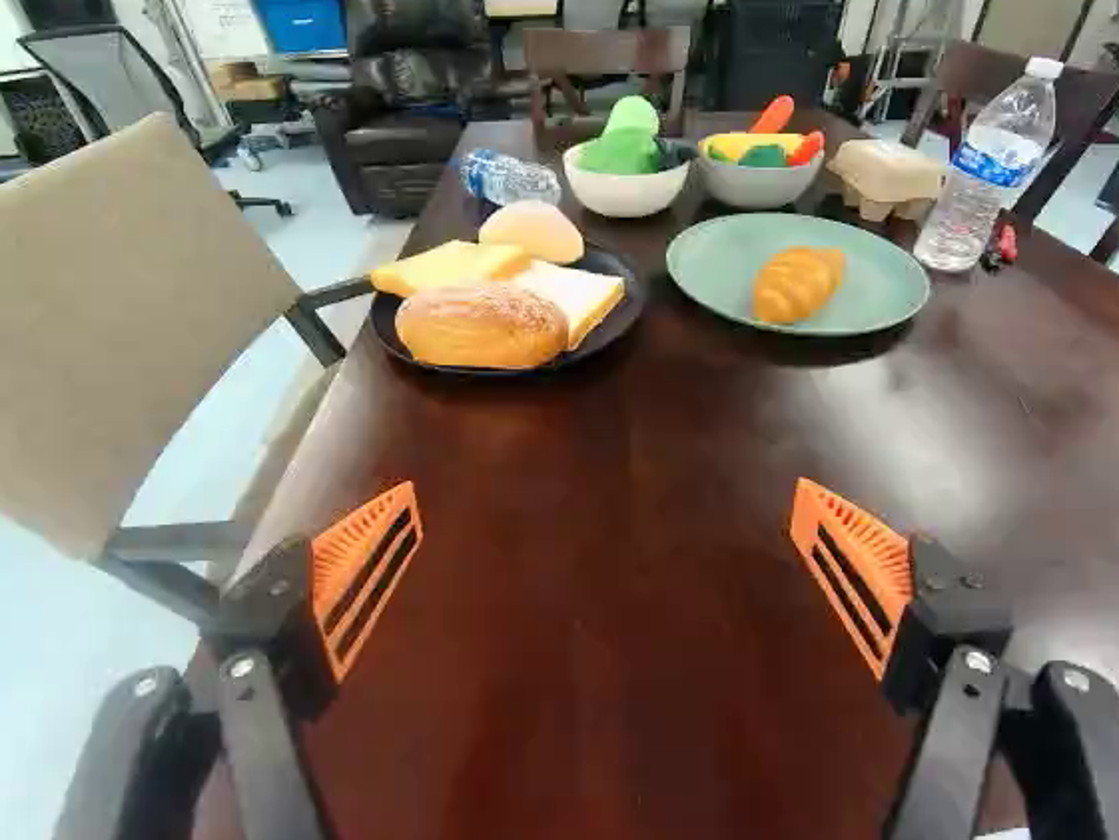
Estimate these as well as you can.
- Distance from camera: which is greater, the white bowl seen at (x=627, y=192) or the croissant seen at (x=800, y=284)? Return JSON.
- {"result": "white bowl"}
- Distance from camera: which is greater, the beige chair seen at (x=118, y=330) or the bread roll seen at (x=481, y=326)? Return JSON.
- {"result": "beige chair"}
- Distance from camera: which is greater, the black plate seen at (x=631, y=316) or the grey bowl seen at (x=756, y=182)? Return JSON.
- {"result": "grey bowl"}
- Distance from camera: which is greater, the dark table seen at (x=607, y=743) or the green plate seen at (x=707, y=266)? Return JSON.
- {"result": "green plate"}
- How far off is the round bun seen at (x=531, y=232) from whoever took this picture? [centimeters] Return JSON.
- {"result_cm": 48.9}
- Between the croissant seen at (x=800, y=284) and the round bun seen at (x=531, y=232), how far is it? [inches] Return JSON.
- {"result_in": 10.5}
